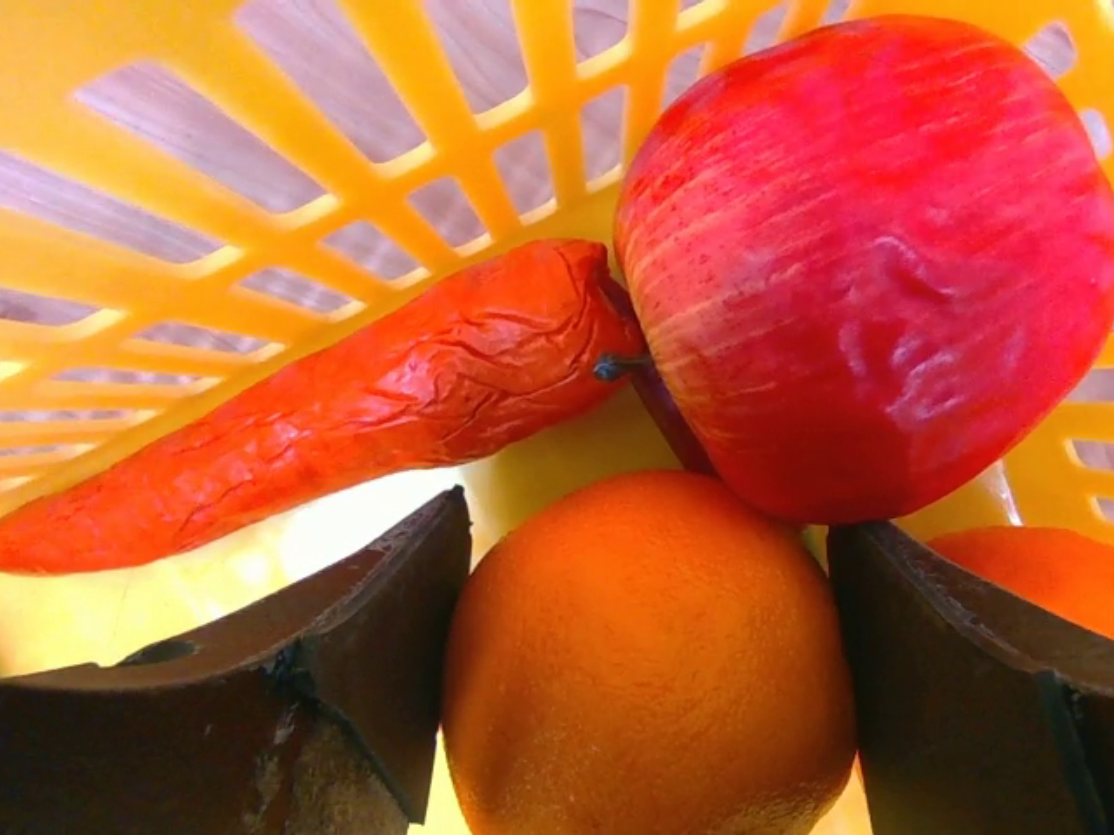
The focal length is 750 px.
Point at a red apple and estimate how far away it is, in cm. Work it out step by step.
Position in the image: (869, 230)
Edges: (656, 362), (1097, 163)
Size in the image = √((1097 − 656)² + (362 − 163)²) = 484 px
Physical size ≈ 6.4 cm
Depth = focal length × physical size ÷ size in the image = 750 × 6.4 ÷ 484 = 9.9 cm
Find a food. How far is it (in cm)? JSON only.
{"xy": [463, 373], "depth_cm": 13.0}
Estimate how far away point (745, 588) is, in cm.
10.4
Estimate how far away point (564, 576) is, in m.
0.103
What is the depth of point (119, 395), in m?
0.132
